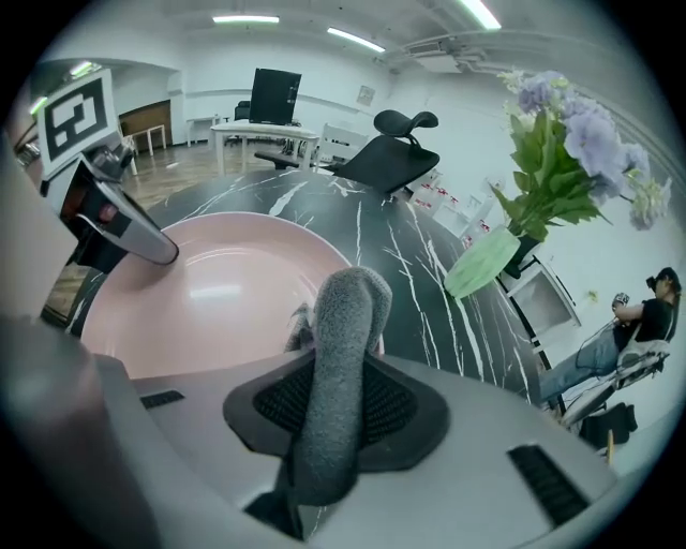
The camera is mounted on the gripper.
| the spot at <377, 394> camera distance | 7.7 centimeters |
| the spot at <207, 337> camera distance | 10.5 centimeters |
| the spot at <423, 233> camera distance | 35.3 centimeters |
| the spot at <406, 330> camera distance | 16.8 centimeters |
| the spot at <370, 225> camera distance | 29.4 centimeters |
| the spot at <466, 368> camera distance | 15.3 centimeters |
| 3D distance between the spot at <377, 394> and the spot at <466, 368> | 16.1 centimeters |
